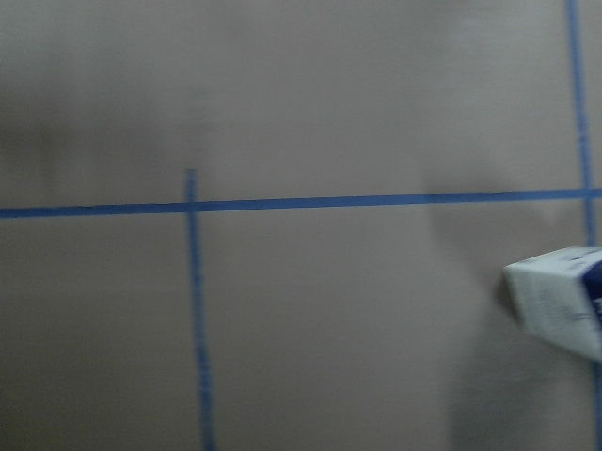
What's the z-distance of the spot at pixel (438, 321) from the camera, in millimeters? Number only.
439

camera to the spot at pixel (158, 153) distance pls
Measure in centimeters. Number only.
43.1

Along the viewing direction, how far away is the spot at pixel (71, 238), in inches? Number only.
16.9

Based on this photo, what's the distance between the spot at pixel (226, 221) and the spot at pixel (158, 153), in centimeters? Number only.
9.4

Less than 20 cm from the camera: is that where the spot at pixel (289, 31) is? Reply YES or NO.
NO

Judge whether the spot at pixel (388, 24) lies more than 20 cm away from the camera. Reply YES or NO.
YES

